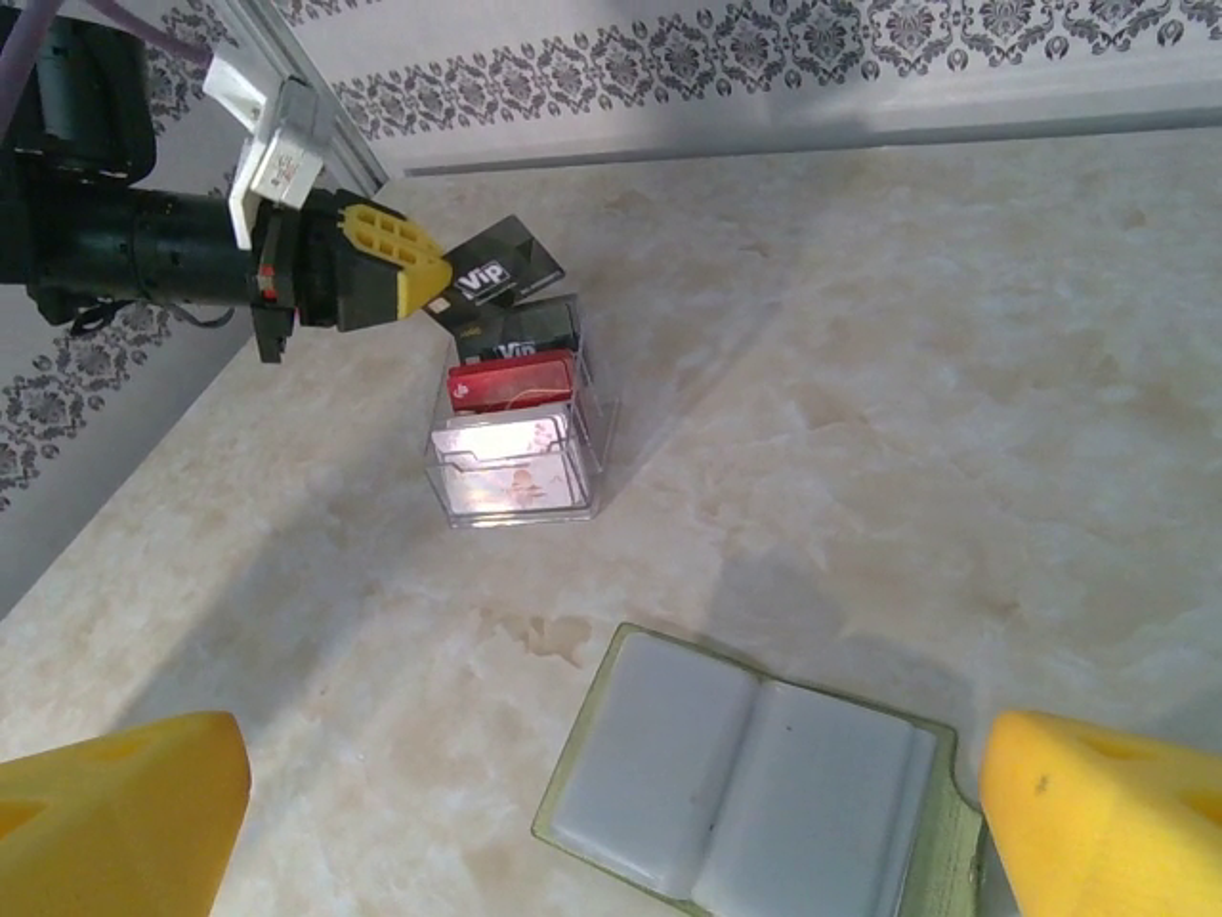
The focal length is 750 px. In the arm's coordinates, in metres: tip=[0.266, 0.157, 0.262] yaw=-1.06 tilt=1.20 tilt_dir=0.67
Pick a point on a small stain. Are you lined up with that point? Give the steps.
Small stain: at (554, 631)
Going straight down, the gripper lands: below the picture
Gap right in the picture: about -0.134 m
Gap up in the picture: about 0.169 m
Picture right, in the arm's axes = (cos(yaw), sin(yaw)) = (cos(-1.06), sin(-1.06)) = (0.489, -0.872)
Picture up, in the arm's axes = (-sin(yaw), cos(yaw)) = (0.872, 0.489)
Move = gap right * picture right + gap up * picture up = -0.134 * (0.489, -0.872) + 0.169 * (0.872, 0.489) = (0.082, 0.199) m
New position = tip + move = (0.266, 0.157) + (0.082, 0.199) = (0.348, 0.356) m
Length of the move = sqrt(0.082^2 + 0.199^2) = 0.215 m
Lined up (within 0.02 m)? 0.215 >= 0.02, so no
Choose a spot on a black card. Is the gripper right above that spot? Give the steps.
Black card: at (501, 283)
Going straight down, the gripper lands: below the picture
Gap right in the picture: about -0.123 m
Gap up in the picture: about 0.336 m
Picture right, in the arm's axes = (cos(yaw), sin(yaw)) = (cos(-1.06), sin(-1.06)) = (0.489, -0.872)
Picture up, in the arm's axes = (-sin(yaw), cos(yaw)) = (0.872, 0.489)
Move = gap right * picture right + gap up * picture up = -0.123 * (0.489, -0.872) + 0.336 * (0.872, 0.489) = (0.233, 0.272) m
New position = tip + move = (0.266, 0.157) + (0.233, 0.272) = (0.499, 0.429) m
Length of the move = sqrt(0.233^2 + 0.272^2) = 0.358 m
Lined up (within 0.02 m)? 0.358 >= 0.02, so no
